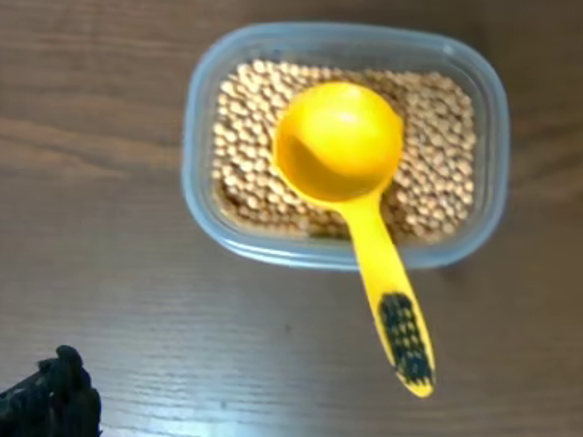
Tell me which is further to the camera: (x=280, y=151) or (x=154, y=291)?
(x=154, y=291)

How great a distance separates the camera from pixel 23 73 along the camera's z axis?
0.34m

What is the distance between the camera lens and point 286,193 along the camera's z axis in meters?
0.28

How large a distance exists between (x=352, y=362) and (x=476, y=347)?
0.08 meters

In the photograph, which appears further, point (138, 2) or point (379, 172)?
point (138, 2)

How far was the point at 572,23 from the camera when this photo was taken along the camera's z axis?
0.33 metres

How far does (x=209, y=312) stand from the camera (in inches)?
13.07

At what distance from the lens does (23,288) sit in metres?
0.34

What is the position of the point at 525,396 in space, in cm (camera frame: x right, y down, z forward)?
(14.8, 11.2, 32.1)

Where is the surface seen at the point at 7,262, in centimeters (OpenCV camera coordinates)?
(-17.6, 2.7, 34.0)

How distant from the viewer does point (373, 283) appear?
9.69 inches

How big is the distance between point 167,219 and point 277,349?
106mm

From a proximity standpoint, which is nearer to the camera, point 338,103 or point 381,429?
point 338,103

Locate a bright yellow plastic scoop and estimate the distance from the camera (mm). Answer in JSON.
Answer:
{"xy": [341, 151], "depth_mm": 269}

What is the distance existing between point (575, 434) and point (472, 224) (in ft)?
0.56

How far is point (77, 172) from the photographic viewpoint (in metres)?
0.34

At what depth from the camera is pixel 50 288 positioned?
0.34 meters

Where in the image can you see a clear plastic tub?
(492, 135)

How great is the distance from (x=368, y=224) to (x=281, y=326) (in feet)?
0.37
